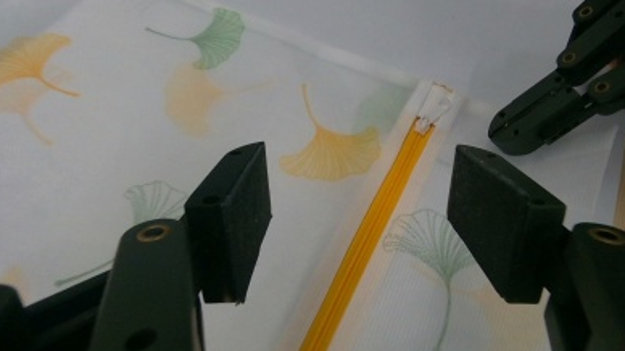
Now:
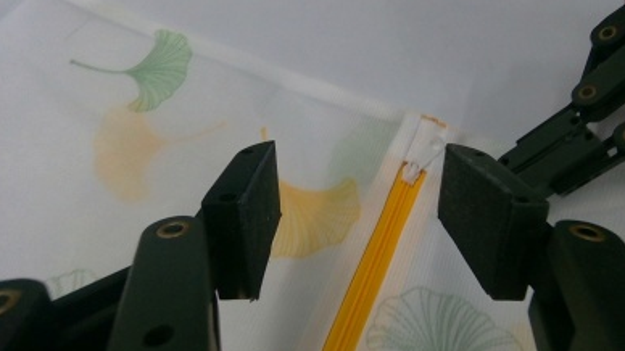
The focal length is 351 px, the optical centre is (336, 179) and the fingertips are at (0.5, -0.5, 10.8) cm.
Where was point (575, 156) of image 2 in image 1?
[558, 106]
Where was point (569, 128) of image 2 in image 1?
[554, 85]
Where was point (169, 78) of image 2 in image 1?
[226, 45]
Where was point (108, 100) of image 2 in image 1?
[176, 59]
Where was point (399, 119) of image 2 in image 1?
[414, 85]
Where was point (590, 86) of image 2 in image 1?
[571, 52]
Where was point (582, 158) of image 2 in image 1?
[563, 107]
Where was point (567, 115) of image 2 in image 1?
[553, 75]
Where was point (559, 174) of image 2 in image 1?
[545, 121]
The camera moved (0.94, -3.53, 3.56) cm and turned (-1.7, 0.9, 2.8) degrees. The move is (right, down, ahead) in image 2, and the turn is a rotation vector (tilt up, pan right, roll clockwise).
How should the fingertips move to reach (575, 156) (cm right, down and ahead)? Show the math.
Same point in image 1: (558, 106)
Lens distortion: small
Corrected for the turn = (558, 106) rotated by (1.7, -0.9, -2.8) degrees = (548, 85)
Parallax in y = 85 - 156 = -71 px
Pixels from centre = 85 - 179 = -94 px
Depth = (focal length × move down - pixels from centre × move ahead) / parallax = (351 × (-3.53) - (-94) × 3.56) / (-71) = (-1239.03 - (-334.64)) / (-71) = -904.39 / (-71) = 12.7 cm
Right of the camera = (x - centre x) × depth / focal length = (575 - 336) × 12.7 / 351 = 8.6 cm
Down from the camera = (y - centre y) × depth / focal length = (156 - 179) × 12.7 / 351 = -0.8 cm
Offset = (right, down, depth) - fingertips = (8.6, -0.8, 12.7) - (0.5, -0.5, 10.8) = (8.1, -0.3, 1.9) cm
Between the fingers? no
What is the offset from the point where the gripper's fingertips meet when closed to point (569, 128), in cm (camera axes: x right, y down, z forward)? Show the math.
Same point in image 1: (554, 85)
Lens distortion: small
Corrected for the turn = (554, 85) rotated by (1.7, -0.9, -2.8) degrees = (543, 64)
Parallax in y = 64 - 128 = -64 px
Pixels from centre = 64 - 179 = -115 px
Depth = (focal length × move down - pixels from centre × move ahead) / parallax = (351 × (-3.53) - (-115) × 3.56) / (-64) = (-1239.03 - (-409.4)) / (-64) = -829.63 / (-64) = 13.0 cm
Right of the camera = (x - centre x) × depth / focal length = (569 - 336) × 13.0 / 351 = 8.6 cm
Down from the camera = (y - centre y) × depth / focal length = (128 - 179) × 13.0 / 351 = -1.9 cm
Offset = (right, down, depth) - fingertips = (8.6, -1.9, 13.0) - (0.5, -0.5, 10.8) = (8.1, -1.4, 2.2) cm
Between the fingers? no
